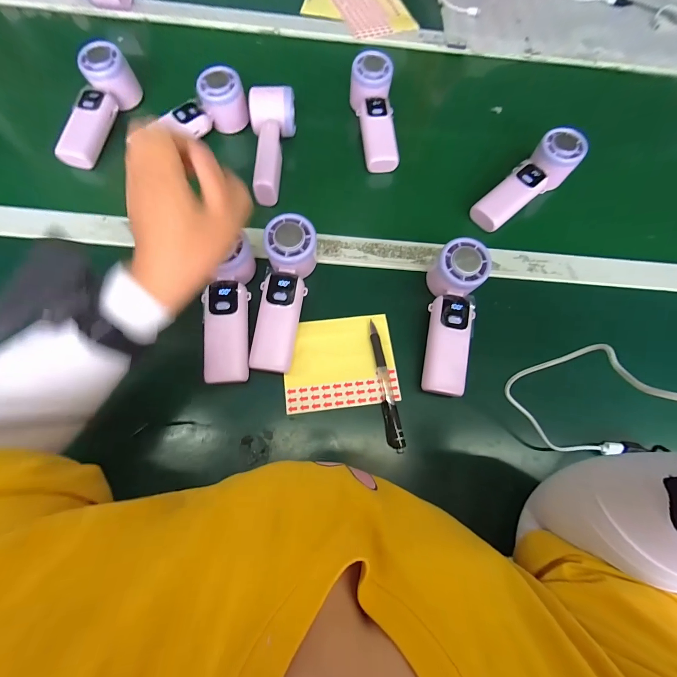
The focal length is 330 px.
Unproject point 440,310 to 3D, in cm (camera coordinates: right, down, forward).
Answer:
(10.9, -2.9, 34.9)

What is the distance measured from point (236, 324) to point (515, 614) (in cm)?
30.8

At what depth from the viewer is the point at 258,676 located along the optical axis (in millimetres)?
140

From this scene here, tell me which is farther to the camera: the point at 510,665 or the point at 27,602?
the point at 510,665

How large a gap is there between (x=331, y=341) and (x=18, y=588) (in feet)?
0.917

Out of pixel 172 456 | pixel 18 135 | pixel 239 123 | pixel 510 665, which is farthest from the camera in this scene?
pixel 18 135

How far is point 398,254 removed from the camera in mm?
411

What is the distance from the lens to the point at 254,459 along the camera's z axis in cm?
32.1

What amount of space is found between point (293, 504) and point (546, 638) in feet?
0.514

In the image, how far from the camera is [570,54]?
1.855 ft

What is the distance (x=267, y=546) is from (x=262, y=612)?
0.110 feet

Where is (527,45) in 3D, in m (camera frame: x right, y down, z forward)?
(0.331, -0.514, 0.574)

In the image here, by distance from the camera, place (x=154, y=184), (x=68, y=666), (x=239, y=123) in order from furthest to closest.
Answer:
(x=239, y=123) → (x=154, y=184) → (x=68, y=666)

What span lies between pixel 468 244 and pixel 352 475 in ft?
0.860

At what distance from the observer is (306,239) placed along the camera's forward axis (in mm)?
346

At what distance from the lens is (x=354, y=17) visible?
0.573m

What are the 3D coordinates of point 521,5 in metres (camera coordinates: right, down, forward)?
(0.347, -0.633, 0.622)

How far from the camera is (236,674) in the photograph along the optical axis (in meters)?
0.138

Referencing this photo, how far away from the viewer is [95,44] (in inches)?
16.73

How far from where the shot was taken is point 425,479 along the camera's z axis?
1.697 ft

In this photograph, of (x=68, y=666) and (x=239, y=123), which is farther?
(x=239, y=123)

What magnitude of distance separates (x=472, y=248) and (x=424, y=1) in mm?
674

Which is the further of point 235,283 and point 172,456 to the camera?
point 172,456
